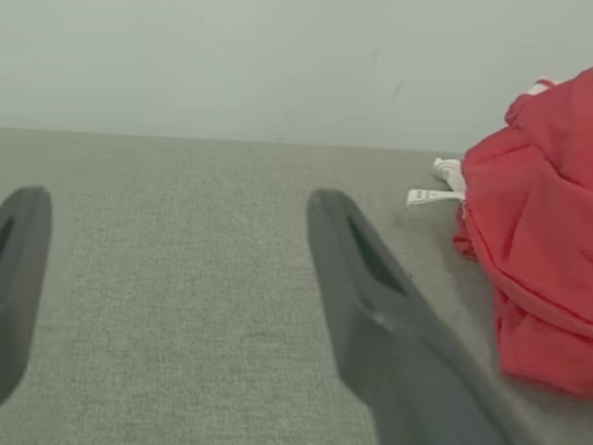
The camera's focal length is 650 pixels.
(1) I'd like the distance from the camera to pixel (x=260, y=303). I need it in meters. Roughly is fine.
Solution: Around 0.32 m.
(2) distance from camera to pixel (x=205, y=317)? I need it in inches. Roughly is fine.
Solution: Somewhere near 12 in.
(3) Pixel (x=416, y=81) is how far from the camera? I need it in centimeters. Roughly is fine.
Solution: The camera is 71 cm from pixel (x=416, y=81).
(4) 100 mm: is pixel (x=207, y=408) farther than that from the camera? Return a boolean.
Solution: true
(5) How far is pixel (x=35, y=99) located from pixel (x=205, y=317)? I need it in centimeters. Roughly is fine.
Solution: Approximately 43 cm.
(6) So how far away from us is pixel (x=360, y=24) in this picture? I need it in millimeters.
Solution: Its depth is about 662 mm.
